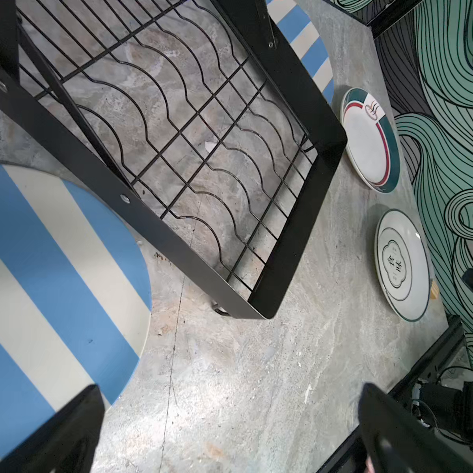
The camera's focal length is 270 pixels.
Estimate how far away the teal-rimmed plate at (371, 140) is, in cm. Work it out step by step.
Real span ≈ 19.9 cm
Edge pixels: (355, 88), (384, 192)
Apparent span = √((384 - 355)² + (192 - 88)²) = 108 px
Depth = focal length · real span / apparent span = 270 · 19.9 / 108 = 49.8 cm
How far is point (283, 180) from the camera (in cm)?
33.7
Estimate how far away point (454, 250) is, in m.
0.656
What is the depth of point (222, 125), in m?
0.324
